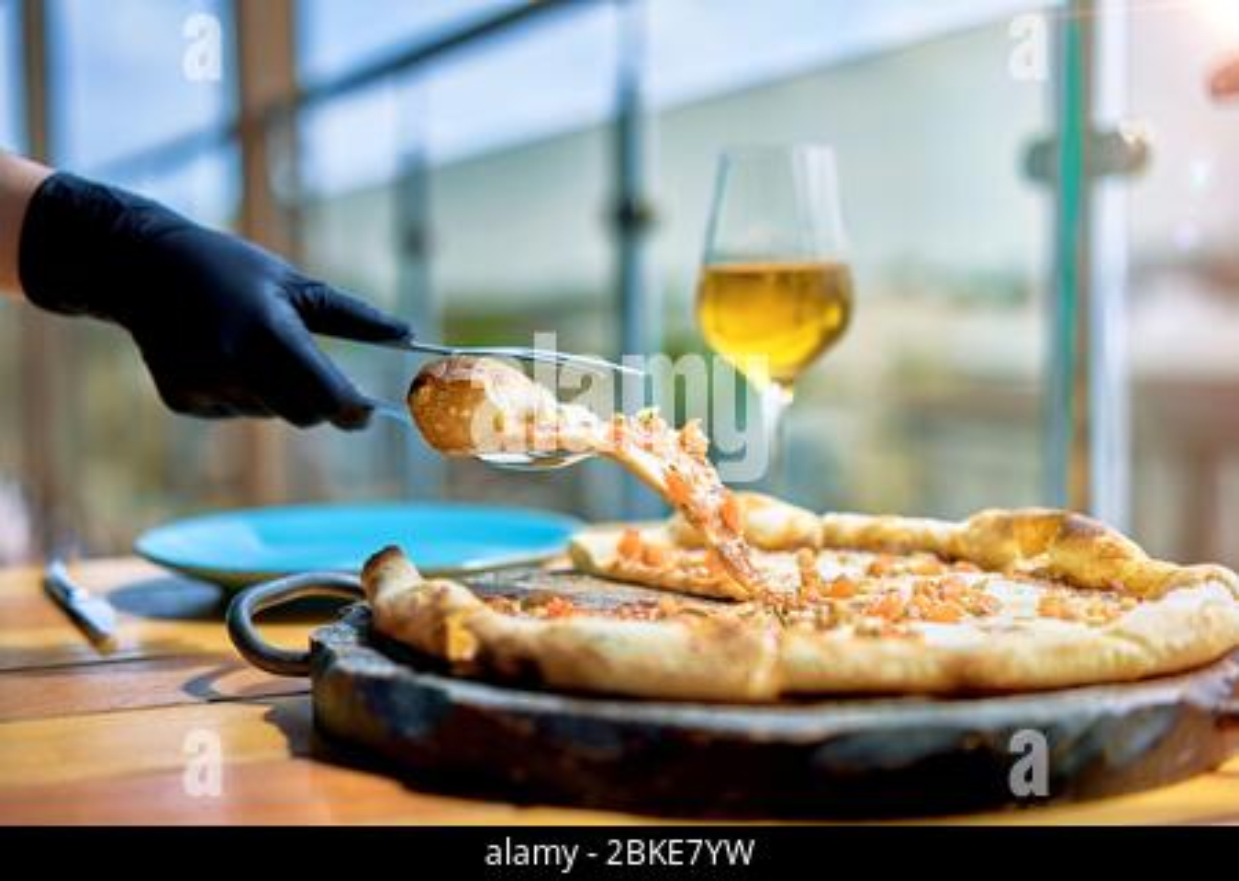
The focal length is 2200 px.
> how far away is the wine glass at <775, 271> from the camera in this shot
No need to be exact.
about 1.19 meters
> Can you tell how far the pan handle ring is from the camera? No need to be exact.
about 0.99 meters
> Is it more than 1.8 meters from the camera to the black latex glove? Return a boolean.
false
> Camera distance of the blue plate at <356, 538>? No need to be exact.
about 1.30 meters
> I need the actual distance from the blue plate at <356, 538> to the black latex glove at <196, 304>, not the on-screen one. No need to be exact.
about 0.30 meters
